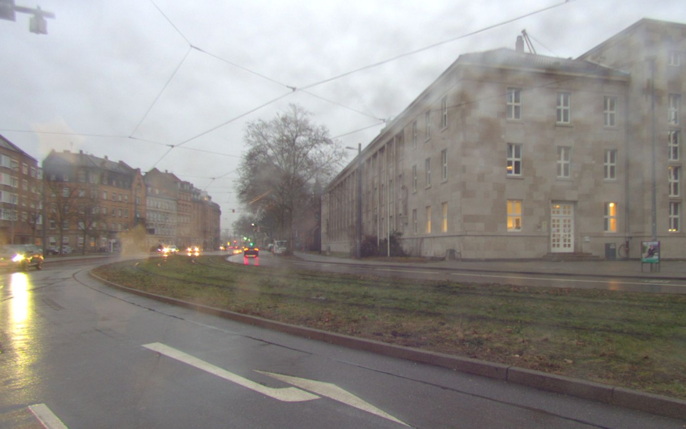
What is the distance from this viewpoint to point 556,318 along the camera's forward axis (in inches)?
323

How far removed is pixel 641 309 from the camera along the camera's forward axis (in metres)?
9.04

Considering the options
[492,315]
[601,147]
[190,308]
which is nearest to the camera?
[492,315]

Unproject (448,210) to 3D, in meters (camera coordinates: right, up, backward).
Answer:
(7.07, 0.26, -30.79)

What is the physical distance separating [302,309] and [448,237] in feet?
71.8

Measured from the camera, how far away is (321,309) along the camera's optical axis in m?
9.98

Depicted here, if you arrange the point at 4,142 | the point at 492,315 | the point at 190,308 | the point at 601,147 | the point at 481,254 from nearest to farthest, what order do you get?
the point at 492,315
the point at 190,308
the point at 481,254
the point at 601,147
the point at 4,142

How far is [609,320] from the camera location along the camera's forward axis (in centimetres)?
761

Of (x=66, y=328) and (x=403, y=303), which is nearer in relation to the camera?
(x=66, y=328)

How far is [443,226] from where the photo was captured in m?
32.0

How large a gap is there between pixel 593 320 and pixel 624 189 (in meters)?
27.3

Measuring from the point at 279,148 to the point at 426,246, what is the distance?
31.8 metres

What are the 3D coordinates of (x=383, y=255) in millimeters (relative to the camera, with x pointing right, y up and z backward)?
(3226, -3070, -35922)

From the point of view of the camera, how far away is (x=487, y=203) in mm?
28888

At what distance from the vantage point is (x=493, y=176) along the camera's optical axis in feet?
95.3

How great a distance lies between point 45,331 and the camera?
8437mm

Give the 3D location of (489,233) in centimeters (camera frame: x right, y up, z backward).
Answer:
(921, -117, -2867)

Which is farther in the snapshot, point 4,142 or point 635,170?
point 4,142

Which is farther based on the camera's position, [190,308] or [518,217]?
[518,217]

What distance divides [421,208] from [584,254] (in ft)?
40.2

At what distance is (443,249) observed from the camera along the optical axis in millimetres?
31416

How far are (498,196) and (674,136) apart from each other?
13348 mm

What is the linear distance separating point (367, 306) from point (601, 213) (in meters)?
26.1
